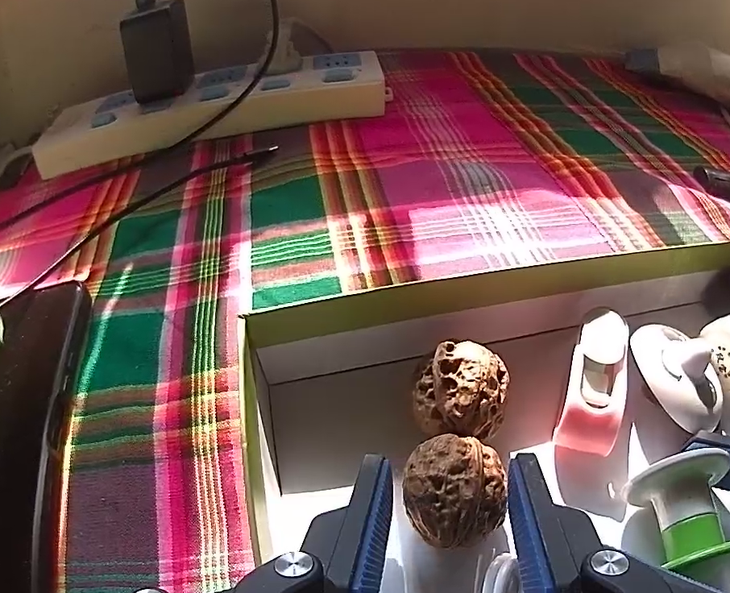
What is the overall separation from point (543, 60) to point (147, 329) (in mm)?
409

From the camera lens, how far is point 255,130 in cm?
30.8

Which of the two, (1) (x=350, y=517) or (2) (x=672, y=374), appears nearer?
(1) (x=350, y=517)

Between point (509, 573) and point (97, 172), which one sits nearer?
point (509, 573)

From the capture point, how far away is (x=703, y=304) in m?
0.175

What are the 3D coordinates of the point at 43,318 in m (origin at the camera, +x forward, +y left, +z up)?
(0.182, 0.140, -0.006)

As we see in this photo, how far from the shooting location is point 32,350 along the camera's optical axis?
0.171m

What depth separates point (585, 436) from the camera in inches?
5.09

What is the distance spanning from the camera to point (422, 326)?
0.158 meters

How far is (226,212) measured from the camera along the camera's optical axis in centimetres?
24.3

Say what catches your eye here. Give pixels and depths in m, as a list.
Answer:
- checked cloth (449,157): 0.272 m

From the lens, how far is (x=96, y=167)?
302 millimetres

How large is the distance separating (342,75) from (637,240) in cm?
20.9

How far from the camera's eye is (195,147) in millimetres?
301

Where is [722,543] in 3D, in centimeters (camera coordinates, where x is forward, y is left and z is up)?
(9.0, -8.9, -6.2)

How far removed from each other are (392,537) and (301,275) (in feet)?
0.372

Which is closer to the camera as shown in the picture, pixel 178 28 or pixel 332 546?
pixel 332 546

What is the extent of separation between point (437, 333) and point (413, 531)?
0.064 meters
